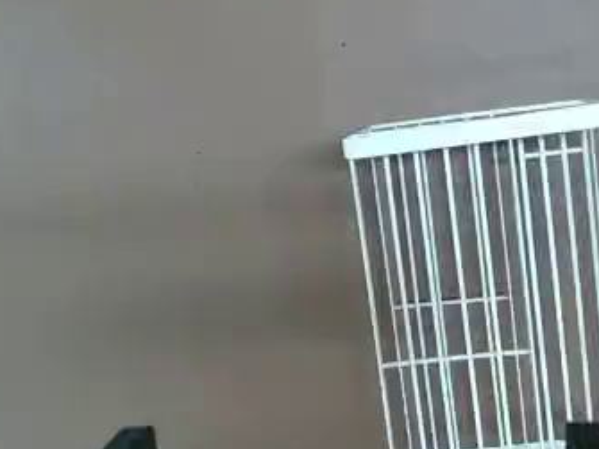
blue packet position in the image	Not in frame.
the surface at (310,254) observed depth	60.5 centimeters.
distance the surface at (186,272) to the surface at (220,197)	7.4 centimeters.
